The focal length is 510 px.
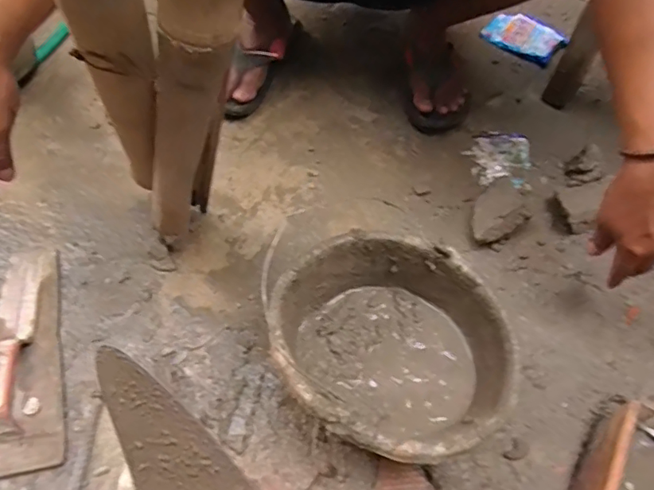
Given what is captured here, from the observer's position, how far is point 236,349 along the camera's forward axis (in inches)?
25.08

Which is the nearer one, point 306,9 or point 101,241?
point 101,241

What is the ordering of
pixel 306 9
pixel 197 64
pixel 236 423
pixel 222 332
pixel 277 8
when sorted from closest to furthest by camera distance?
pixel 197 64 → pixel 236 423 → pixel 222 332 → pixel 277 8 → pixel 306 9

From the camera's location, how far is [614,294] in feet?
2.31

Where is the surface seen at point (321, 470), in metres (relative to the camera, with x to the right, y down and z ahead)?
(-0.006, 0.247, 0.563)

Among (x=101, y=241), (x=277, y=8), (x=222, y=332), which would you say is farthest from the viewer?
(x=277, y=8)

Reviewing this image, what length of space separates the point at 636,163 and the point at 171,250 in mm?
566

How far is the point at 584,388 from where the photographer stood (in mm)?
636

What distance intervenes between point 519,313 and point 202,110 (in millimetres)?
479

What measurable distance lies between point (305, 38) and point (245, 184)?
1.244 ft

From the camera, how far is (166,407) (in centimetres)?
28.2

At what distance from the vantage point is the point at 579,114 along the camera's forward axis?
0.91 metres

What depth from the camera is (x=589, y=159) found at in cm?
79.4

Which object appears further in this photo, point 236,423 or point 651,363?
point 651,363

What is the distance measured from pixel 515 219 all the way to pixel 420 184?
0.497 feet

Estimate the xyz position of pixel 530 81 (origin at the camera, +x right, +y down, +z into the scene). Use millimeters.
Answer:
(381, -306, 963)

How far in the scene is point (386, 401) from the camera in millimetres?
526

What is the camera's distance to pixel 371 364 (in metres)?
0.56

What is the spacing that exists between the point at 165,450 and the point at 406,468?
0.36 metres

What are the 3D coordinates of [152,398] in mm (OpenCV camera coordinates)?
(-96, 84, 282)

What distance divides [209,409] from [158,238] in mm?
243

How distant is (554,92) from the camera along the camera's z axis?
901 millimetres
